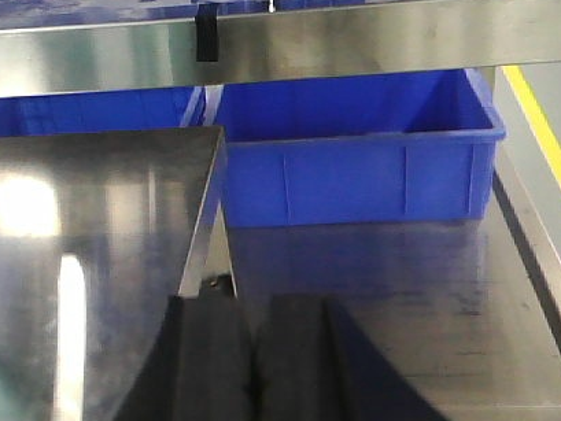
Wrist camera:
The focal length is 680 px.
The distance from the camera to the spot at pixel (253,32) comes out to 525 mm.
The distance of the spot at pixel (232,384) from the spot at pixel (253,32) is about 462 mm.
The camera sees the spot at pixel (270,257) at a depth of 1101 mm.
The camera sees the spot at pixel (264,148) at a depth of 1063 mm.
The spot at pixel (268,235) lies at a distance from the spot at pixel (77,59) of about 646 mm.
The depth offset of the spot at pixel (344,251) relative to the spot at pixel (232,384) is 1001 mm.
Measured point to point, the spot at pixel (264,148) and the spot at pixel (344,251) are 209 mm apart.
